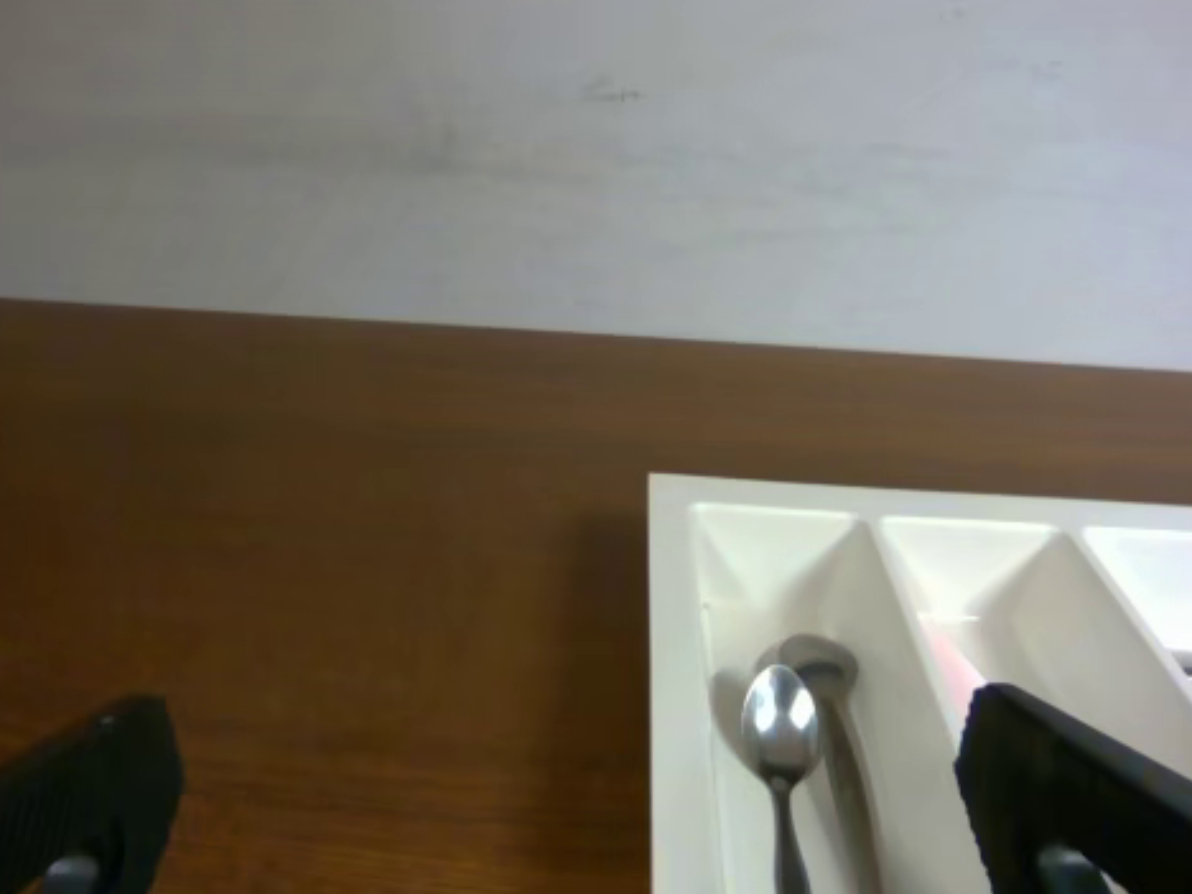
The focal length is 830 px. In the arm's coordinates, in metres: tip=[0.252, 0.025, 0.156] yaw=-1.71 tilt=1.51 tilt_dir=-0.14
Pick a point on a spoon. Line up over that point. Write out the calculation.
Spoon: pixel (780, 706)
Where the gripper would land: below the image
Offset right in the image ≈ 0.077 m
Offset up in the image ≈ 0.141 m
Image right, in the arm's axes = (cos(yaw), sin(yaw)) = (cos(-1.71), sin(-1.71)) = (-0.139, -0.990)
Image up, in the arm's axes = (-sin(yaw), cos(yaw)) = (0.990, -0.139)
Move = offset right × image right + offset up × image up = 0.077 × (-0.139, -0.990) + 0.141 × (0.990, -0.139) = (0.129, -0.096) m
New position = tip + move = (0.252, 0.025) + (0.129, -0.096) = (0.381, -0.071) m
Length of the move = √(0.129² + (-0.096)²) = 0.161 m
Lined up already (within 0.02 m)? 0.161 ≥ 0.02, so no
